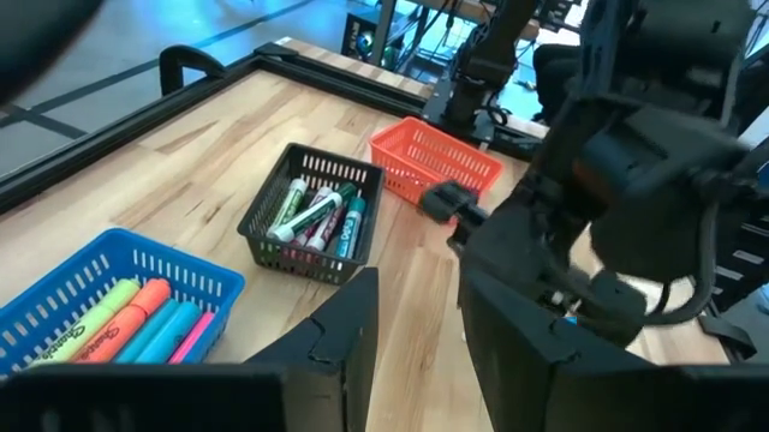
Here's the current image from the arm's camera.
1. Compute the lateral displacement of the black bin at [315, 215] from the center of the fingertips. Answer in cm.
Looks like 8.3 cm to the left.
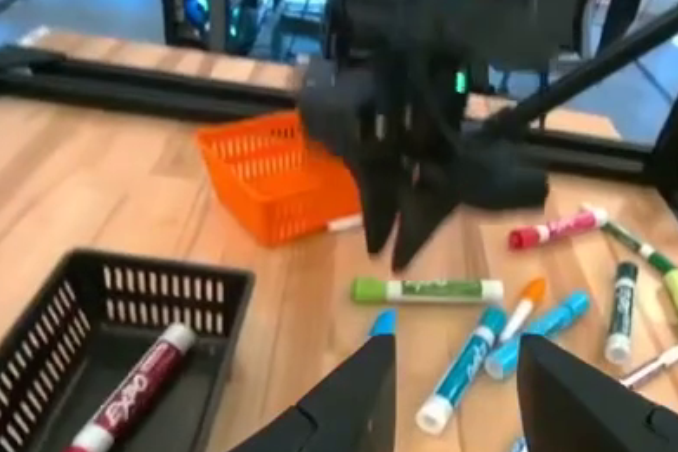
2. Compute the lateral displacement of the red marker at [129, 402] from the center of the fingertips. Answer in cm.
Looks like 16.4 cm to the left.
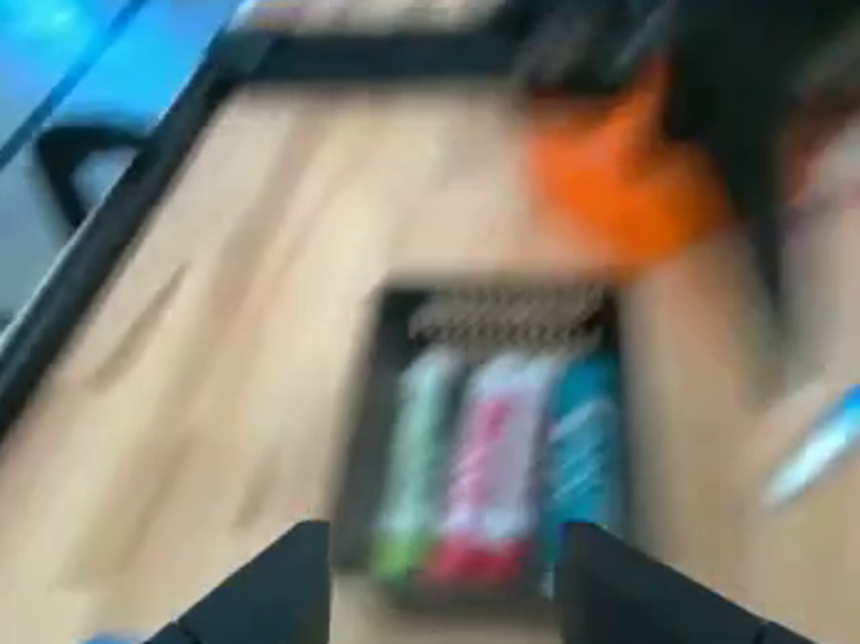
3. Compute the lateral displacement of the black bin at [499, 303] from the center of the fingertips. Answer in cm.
Looks like 4.5 cm to the right.
